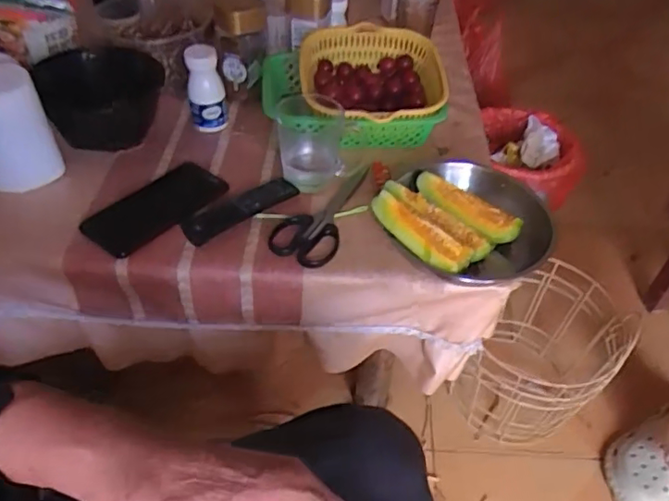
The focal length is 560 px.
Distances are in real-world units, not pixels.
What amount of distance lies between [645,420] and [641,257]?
1.508 ft

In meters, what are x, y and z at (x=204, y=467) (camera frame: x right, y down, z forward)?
(-0.063, 0.106, 0.282)

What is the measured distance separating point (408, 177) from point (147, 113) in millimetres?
334

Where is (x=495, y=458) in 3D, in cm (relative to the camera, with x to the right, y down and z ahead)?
(26.9, 34.6, 92.6)

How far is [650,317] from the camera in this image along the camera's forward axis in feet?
3.83

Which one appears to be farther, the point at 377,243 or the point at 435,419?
the point at 435,419

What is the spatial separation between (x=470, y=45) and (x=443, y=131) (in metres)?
0.70

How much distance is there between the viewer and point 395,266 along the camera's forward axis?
2.088 ft

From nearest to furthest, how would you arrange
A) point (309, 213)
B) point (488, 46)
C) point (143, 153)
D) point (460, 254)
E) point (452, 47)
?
point (460, 254) → point (309, 213) → point (143, 153) → point (452, 47) → point (488, 46)

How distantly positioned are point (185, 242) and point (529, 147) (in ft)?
2.75

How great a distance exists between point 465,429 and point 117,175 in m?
0.68

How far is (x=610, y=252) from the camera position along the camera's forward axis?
1328 millimetres

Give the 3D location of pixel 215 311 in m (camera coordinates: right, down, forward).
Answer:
(-0.137, 0.071, 0.661)

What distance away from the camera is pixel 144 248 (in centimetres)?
63.2

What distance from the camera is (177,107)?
0.83m

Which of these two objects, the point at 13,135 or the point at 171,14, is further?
the point at 171,14

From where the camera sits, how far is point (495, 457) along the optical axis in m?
0.93

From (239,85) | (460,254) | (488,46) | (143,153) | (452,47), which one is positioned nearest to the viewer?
(460,254)

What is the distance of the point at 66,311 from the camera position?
0.68 metres

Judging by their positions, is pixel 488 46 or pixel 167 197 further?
pixel 488 46

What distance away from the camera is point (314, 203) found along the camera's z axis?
2.300 feet

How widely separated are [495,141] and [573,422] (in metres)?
0.63

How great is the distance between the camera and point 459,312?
2.167 feet
